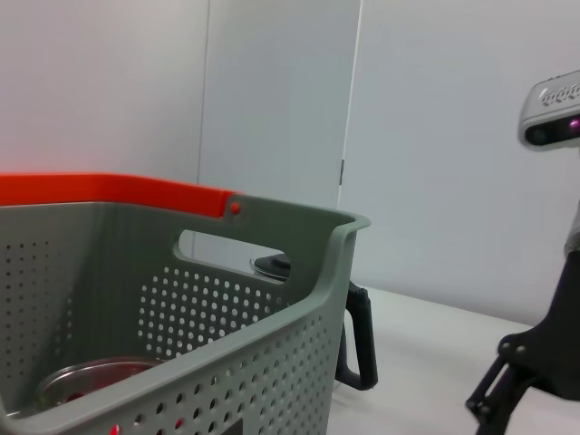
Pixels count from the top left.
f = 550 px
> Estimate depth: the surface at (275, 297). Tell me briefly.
Close to 41.7 cm.
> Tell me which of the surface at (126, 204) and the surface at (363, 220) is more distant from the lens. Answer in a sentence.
I think the surface at (126, 204).
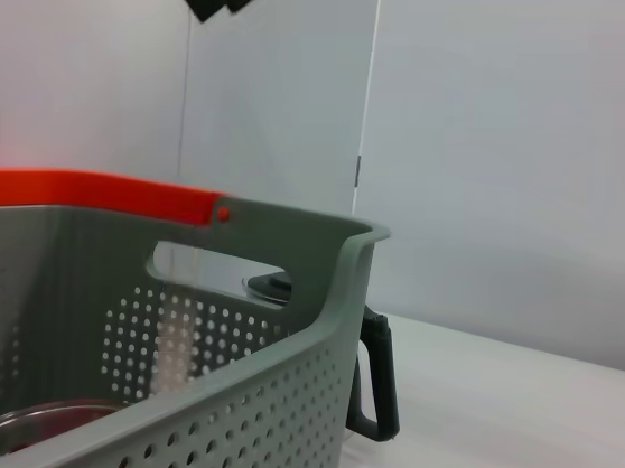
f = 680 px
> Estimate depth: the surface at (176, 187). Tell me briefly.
Close to 44.6 cm.
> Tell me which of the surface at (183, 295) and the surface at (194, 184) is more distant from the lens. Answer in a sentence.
I think the surface at (194, 184).
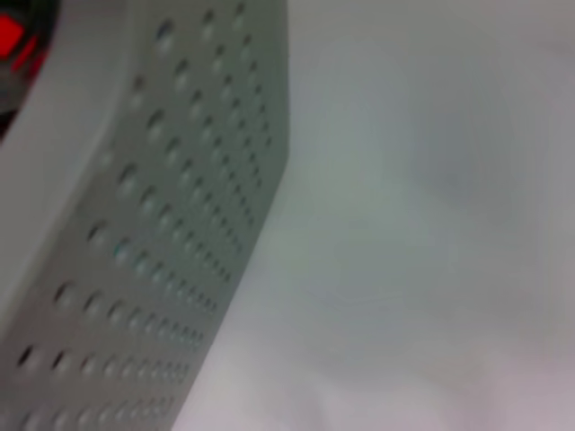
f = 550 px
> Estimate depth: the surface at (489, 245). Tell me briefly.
Close to 21.6 cm.
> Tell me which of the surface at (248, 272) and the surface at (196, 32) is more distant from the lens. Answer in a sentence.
I think the surface at (248, 272).
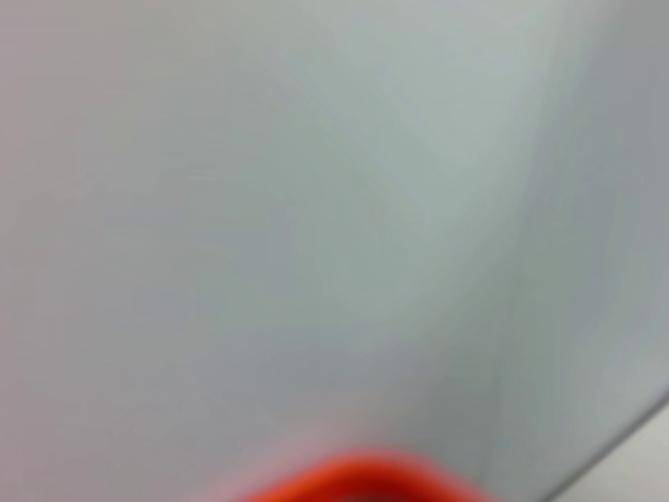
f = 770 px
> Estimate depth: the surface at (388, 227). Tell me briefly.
Close to 35.9 cm.
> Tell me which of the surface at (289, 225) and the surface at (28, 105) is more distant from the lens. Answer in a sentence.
I think the surface at (289, 225).
